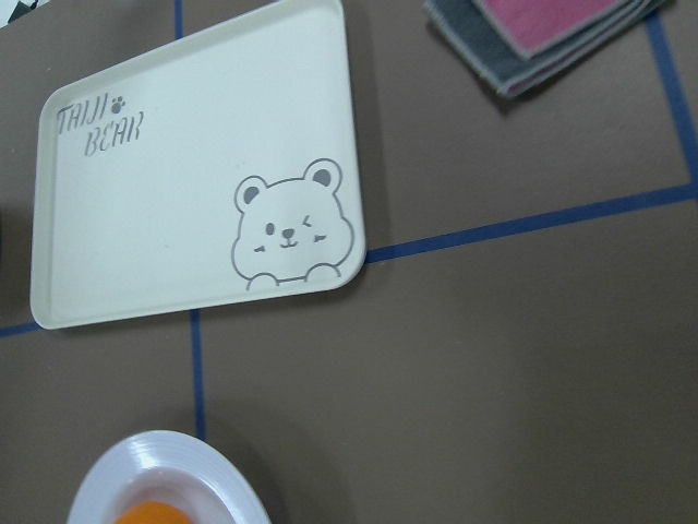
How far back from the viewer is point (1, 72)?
2.012 feet

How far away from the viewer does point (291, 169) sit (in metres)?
0.417

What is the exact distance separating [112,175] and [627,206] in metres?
0.455

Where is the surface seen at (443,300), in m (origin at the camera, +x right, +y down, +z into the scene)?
(0.066, 0.029, 0.353)

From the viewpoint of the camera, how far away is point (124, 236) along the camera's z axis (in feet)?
1.589

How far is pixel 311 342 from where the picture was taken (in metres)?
0.389

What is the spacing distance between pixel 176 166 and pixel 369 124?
0.630 feet

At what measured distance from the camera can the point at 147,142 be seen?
0.490 metres

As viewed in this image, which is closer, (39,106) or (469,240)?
(469,240)

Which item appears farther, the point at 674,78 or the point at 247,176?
the point at 247,176

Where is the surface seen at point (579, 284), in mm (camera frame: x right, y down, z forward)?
(147, 15, 320)

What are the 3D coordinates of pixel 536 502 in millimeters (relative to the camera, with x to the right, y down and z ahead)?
(116, 151, 312)

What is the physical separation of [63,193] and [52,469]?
27.6cm

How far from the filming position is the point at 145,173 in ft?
1.589

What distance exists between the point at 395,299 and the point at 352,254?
48mm

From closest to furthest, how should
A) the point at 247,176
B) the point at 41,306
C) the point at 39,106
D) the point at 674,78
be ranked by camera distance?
the point at 674,78
the point at 247,176
the point at 41,306
the point at 39,106

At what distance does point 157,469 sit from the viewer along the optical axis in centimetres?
39.9

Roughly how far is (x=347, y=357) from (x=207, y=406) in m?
0.134

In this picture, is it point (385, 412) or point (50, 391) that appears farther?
point (50, 391)

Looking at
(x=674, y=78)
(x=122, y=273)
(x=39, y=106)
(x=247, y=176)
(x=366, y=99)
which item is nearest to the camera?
(x=674, y=78)

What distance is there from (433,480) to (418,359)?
0.080 m

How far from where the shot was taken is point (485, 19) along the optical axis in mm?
367

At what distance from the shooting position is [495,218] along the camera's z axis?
348 millimetres
